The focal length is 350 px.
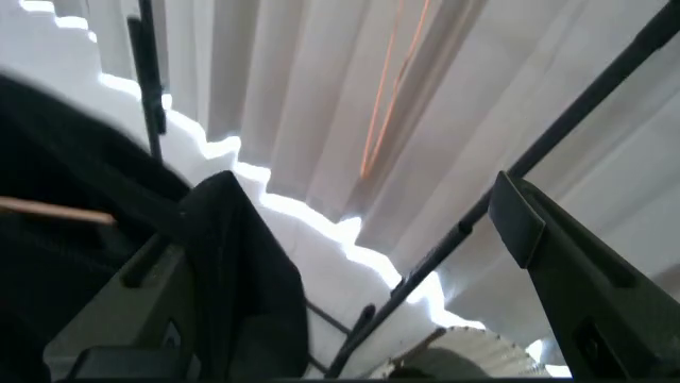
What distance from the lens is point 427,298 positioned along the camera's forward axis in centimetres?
124.4

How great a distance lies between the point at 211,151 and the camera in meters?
1.384

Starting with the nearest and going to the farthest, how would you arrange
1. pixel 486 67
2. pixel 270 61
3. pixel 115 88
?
pixel 486 67 < pixel 270 61 < pixel 115 88

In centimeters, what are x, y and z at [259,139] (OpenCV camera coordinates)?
(-30.5, -19.3, 132.7)

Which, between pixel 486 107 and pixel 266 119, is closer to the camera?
pixel 486 107

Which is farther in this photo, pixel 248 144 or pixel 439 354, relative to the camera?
pixel 248 144

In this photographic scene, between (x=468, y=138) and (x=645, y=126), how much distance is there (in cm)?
34.9

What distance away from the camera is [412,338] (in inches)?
45.57

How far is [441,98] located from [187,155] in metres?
0.979

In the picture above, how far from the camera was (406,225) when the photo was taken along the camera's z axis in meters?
1.171

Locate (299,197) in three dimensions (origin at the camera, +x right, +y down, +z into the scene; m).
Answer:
(-0.157, 0.028, 1.352)

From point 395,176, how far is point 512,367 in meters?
0.587

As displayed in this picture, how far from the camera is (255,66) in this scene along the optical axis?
45.06 inches

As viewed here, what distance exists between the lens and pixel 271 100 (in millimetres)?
1191

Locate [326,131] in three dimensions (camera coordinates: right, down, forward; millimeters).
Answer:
(-41, -192, 1134)

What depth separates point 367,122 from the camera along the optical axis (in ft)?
3.404

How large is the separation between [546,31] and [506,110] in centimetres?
18.0

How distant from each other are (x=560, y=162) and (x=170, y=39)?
1.322m

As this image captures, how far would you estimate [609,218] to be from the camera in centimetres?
82.7

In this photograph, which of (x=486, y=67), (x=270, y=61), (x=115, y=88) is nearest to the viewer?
(x=486, y=67)

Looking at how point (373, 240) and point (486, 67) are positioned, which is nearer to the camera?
point (486, 67)

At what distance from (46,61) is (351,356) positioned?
1.679m

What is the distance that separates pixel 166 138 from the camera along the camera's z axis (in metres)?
1.374
